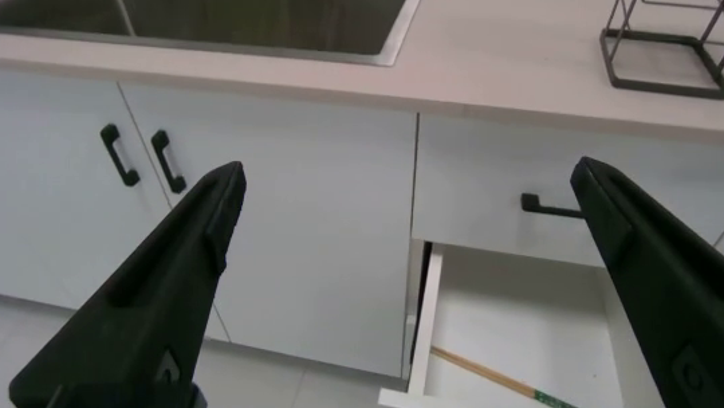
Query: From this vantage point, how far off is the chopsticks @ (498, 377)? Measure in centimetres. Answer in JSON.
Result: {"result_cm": 66.3}
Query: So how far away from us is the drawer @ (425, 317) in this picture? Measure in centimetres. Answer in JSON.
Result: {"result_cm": 58.9}
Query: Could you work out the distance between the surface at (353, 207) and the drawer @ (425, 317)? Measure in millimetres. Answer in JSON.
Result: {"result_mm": 178}
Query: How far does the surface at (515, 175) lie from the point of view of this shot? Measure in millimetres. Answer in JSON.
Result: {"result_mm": 523}
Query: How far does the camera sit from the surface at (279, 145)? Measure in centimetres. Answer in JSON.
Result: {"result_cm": 57.3}
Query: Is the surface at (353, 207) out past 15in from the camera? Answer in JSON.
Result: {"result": true}
